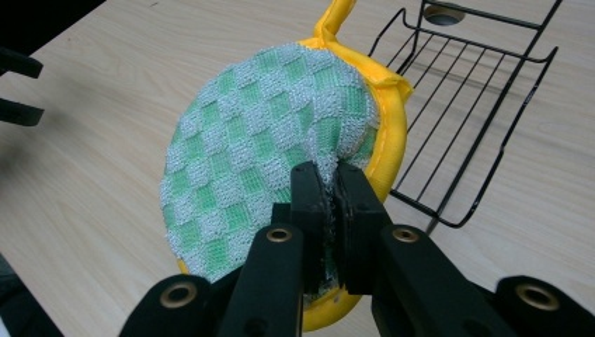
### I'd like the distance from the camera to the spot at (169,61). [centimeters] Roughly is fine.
The spot at (169,61) sits about 43 cm away.

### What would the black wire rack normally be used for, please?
Holding or storing small items

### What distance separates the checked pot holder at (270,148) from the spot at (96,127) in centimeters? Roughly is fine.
Straight line: 36 cm.

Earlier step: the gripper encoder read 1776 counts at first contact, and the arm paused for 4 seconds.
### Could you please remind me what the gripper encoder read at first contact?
1776 counts

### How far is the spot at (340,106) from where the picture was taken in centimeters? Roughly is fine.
Around 11 cm.

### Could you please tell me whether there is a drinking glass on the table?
No, there is no drinking glass in view.

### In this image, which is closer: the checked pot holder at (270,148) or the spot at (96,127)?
It looks like the checked pot holder at (270,148) is nearer.

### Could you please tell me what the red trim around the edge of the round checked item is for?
The trim is yellow, not red; it finishes the edge.

